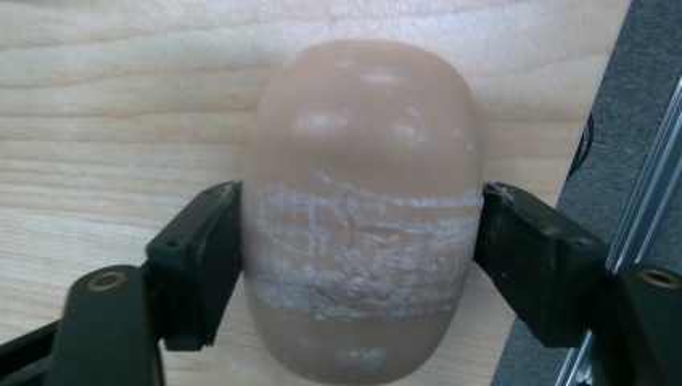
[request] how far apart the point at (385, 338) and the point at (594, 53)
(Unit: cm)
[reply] 8.9 cm.
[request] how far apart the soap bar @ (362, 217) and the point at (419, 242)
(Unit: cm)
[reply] 1.4 cm.
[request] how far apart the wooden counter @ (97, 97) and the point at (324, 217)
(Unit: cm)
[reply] 7.3 cm.
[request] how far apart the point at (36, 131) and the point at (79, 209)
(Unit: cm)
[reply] 2.5 cm.
